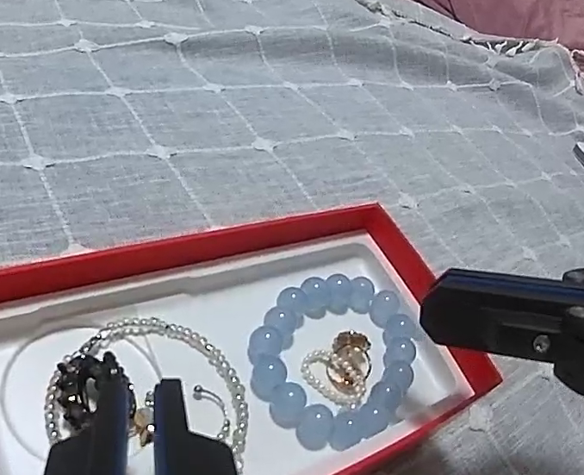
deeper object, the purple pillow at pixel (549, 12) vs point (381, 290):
The purple pillow at pixel (549, 12).
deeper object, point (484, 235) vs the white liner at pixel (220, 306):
Point (484, 235).
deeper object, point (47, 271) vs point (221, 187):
Point (221, 187).
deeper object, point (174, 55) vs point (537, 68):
Point (537, 68).
